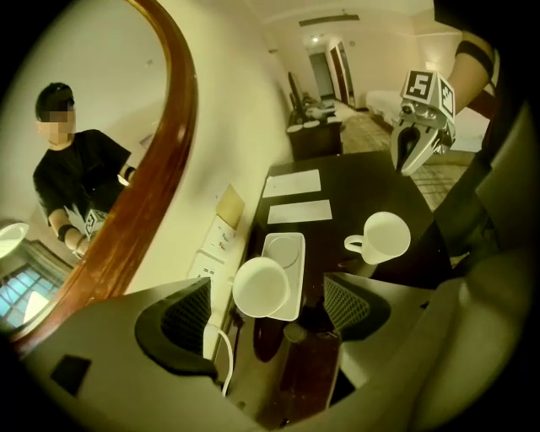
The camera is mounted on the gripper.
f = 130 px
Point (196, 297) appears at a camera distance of 3.0 inches.
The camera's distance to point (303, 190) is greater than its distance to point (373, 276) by 8.8 inches.
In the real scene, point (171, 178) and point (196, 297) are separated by 7.3 inches, point to point.
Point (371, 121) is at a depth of 76.7 inches.
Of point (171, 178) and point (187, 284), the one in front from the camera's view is point (187, 284).
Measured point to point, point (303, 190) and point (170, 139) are 15.7 inches apart.
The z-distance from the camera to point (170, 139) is 6.5 inches.
